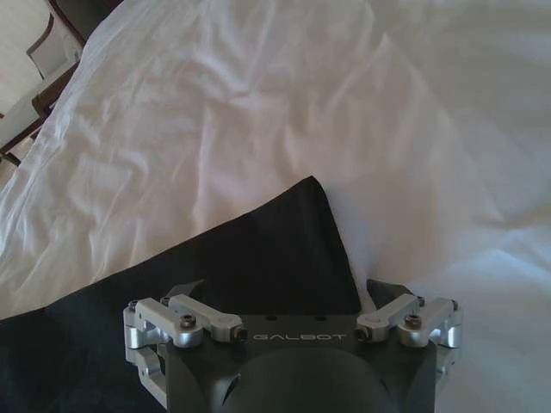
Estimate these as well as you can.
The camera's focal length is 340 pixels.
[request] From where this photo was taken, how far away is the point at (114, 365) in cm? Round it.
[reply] around 26 cm
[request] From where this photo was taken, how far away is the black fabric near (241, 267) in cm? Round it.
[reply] around 24 cm
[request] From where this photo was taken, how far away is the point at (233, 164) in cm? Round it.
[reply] around 34 cm
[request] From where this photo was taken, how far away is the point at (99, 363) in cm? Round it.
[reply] around 27 cm
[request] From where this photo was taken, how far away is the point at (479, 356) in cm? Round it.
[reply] around 15 cm
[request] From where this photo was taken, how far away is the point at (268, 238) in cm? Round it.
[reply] around 24 cm
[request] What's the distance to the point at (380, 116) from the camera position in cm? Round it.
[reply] around 26 cm
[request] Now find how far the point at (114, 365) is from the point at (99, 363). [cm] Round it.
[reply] around 2 cm
